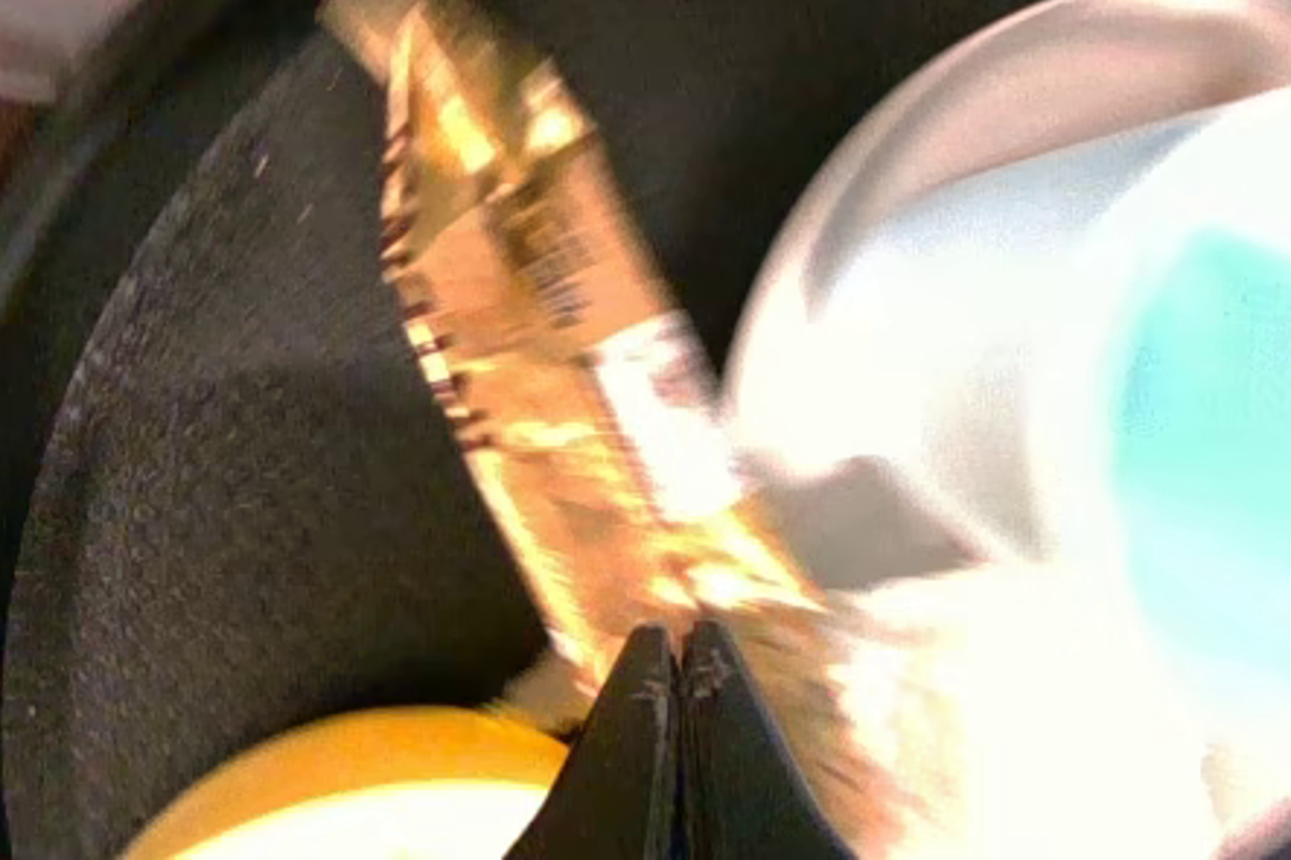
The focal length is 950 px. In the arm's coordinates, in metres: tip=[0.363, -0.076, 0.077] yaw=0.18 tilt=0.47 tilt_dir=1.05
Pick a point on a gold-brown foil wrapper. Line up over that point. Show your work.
Gold-brown foil wrapper: at (555, 345)
Where the gripper would land: (580, 529)
Error right in the image ≈ -0.003 m
Error up in the image ≈ 0.028 m
Image right, in the arm's axes = (cos(yaw), sin(yaw)) = (cos(0.18), sin(0.18)) = (0.984, 0.179)
Image up, in the arm's axes = (-sin(yaw), cos(yaw)) = (-0.179, 0.984)
Move = error right × image right + error up × image up = -0.003 × (0.984, 0.179) + 0.028 × (-0.179, 0.984) = (-0.008, 0.027) m
Goal = tip + move = (0.363, -0.076) + (-0.008, 0.027) = (0.355, -0.049) m
Length of the move = √((-0.008)² + 0.027²) = 0.028 m
Lined up already (within 0.02 m)? 0.028 ≥ 0.02, so no
